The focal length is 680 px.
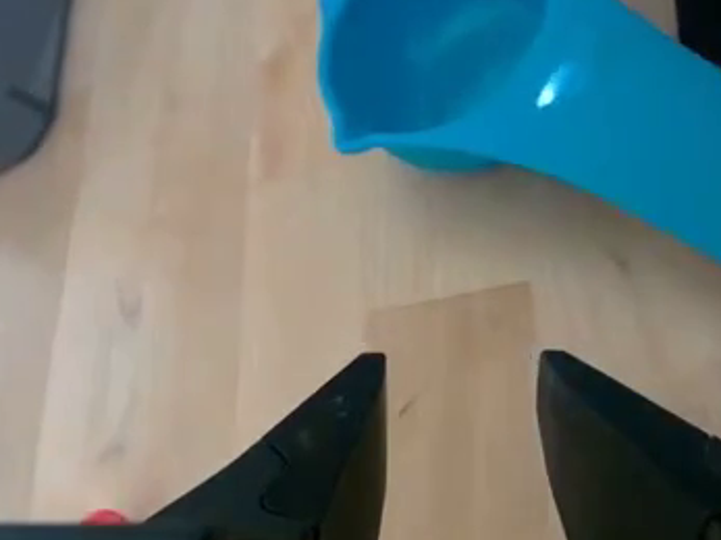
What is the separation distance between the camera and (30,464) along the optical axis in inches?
9.88

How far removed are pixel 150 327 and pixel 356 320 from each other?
3.37 inches

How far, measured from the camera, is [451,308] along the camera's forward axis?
173 mm

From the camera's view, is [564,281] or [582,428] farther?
[564,281]

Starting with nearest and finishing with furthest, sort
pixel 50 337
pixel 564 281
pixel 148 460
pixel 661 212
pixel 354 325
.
pixel 661 212 < pixel 564 281 < pixel 354 325 < pixel 148 460 < pixel 50 337

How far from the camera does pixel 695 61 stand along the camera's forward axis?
124 mm

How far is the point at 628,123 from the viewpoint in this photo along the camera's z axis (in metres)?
0.13

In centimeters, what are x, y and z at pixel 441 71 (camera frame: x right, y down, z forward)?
(2.2, -5.4, 18.2)

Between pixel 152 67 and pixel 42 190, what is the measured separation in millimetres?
74

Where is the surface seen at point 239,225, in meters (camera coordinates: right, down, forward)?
(-0.039, -0.015, 0.226)

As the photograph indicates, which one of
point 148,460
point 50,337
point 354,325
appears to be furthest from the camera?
point 50,337

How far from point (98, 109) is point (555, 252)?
0.22 m

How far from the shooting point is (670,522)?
63 mm

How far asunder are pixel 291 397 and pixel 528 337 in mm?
72

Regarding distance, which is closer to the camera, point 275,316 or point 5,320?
point 275,316

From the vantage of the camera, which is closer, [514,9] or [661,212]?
[661,212]

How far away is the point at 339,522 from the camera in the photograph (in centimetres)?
6.7

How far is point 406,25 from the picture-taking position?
0.605 feet

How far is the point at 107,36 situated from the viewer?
0.31 m

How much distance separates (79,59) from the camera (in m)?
0.32

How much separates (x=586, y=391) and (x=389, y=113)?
10.5 centimetres

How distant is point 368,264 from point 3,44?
0.21 m

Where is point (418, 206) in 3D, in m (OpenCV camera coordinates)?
(0.017, -0.018, 0.189)
